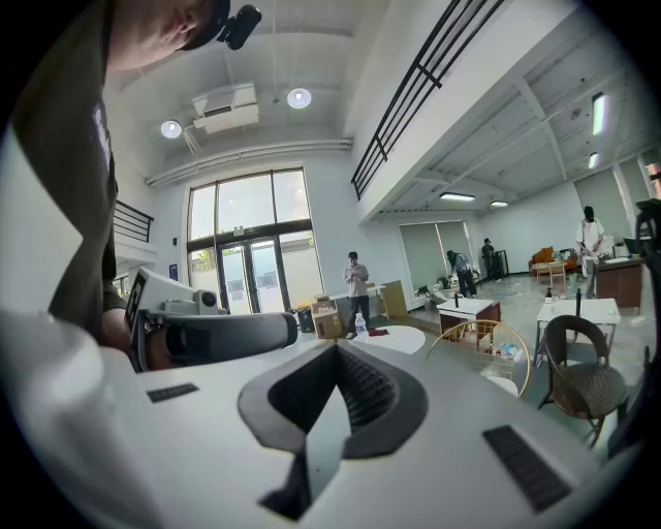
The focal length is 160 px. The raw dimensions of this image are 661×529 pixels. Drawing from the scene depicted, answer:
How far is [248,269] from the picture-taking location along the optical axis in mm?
3595

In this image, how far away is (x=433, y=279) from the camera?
4.36m

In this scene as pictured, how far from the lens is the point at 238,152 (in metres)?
3.17

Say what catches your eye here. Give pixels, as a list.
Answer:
- chair (493,347)

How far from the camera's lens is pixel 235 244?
360.9 centimetres

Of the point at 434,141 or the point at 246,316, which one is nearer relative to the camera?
the point at 246,316

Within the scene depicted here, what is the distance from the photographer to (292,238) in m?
3.88

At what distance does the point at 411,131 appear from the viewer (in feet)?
5.07

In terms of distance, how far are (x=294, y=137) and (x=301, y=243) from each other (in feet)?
9.75

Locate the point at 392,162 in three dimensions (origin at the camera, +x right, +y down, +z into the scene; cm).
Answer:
(89.8, -156.4, 210.4)

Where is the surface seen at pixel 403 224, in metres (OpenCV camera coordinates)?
(2.008, -1.136, 4.325)

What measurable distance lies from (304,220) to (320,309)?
2.28 meters

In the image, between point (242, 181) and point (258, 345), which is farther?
point (242, 181)

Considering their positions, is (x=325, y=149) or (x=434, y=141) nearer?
(x=434, y=141)

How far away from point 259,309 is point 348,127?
5159mm

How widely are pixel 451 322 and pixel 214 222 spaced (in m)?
5.48

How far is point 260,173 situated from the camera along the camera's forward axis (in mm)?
3916

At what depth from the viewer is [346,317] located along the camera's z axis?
3.09 m
